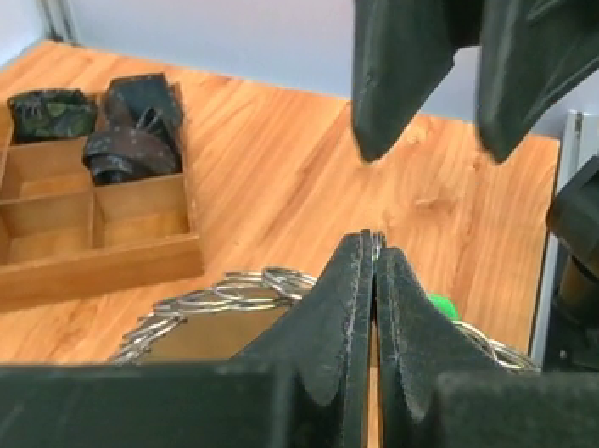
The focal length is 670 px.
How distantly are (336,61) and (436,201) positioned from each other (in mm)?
273

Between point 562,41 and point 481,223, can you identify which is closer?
point 562,41

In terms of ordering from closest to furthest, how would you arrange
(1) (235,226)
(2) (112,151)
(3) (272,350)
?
(3) (272,350) < (2) (112,151) < (1) (235,226)

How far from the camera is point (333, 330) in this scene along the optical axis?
9.4 centimetres

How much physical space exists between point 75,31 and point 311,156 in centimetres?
47.2

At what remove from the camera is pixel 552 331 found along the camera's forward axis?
1.777 ft

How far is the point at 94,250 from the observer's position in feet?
1.899

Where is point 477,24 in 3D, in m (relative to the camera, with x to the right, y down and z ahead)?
(0.060, -0.067, 0.214)

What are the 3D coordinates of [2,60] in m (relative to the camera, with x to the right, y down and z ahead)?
(-0.396, -0.221, 0.919)

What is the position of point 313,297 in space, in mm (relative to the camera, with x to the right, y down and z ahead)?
(2, 12, 108)

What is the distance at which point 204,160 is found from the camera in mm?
736

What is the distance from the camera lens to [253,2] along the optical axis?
33.03 inches

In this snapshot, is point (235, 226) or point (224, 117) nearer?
point (235, 226)

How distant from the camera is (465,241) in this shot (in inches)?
24.82

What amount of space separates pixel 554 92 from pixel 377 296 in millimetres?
91

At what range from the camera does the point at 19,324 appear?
1.923 feet

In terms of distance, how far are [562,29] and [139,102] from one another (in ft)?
1.864

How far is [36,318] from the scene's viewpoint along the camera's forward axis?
0.591 m

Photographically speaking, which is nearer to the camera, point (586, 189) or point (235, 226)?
point (586, 189)

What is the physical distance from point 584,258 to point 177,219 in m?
0.378

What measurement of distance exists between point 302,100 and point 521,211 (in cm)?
30.6

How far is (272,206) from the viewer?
26.69 inches

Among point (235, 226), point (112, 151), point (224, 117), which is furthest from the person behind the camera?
point (224, 117)
